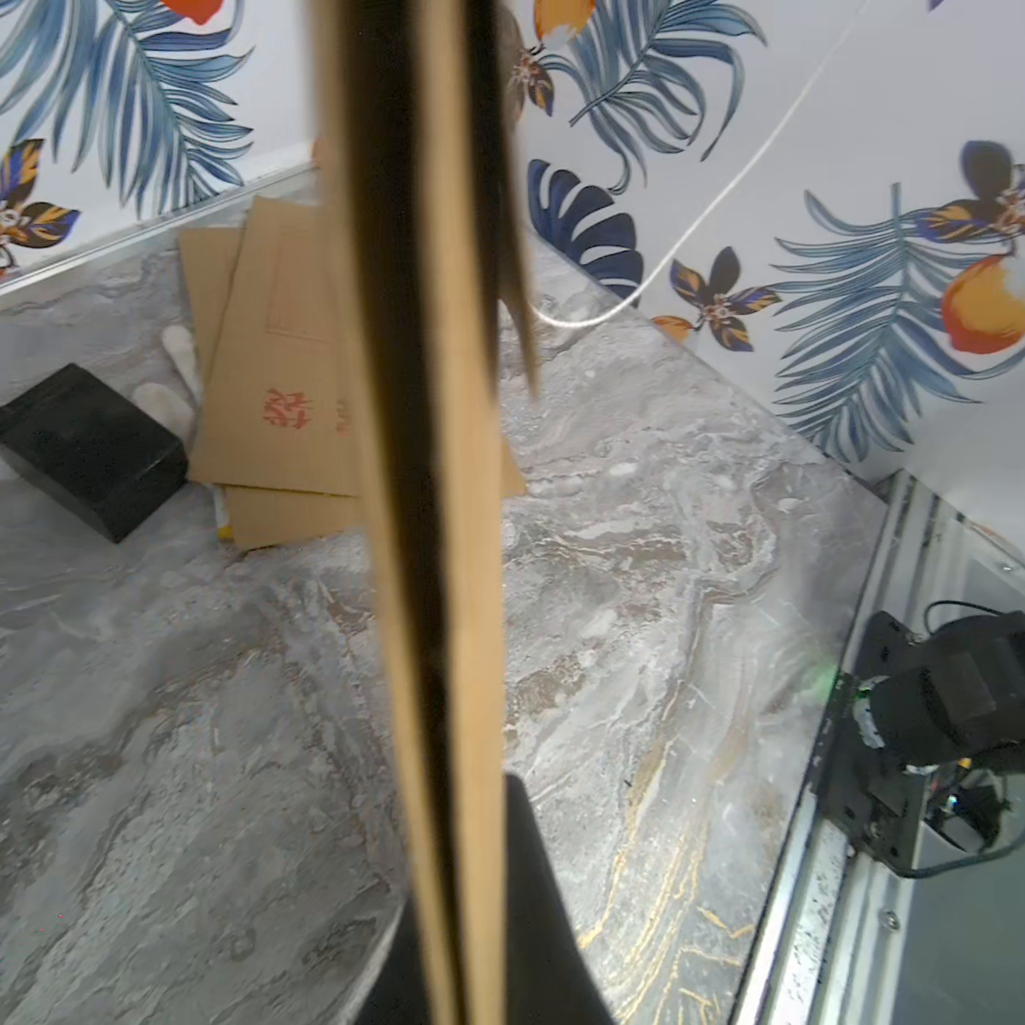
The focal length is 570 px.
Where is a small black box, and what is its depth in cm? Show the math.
Position in the image: (70, 432)
Endpoints: (20, 396), (160, 503)
Apparent size = sqrt((160 - 20)^2 + (503 - 396)^2) = 176 px
Physical size ≈ 11.5 cm
Depth = focal length * physical size / apparent size = 570 * 11.5 / 176 = 37.2 cm
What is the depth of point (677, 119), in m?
0.619
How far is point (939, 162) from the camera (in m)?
0.504
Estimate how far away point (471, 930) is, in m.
0.065
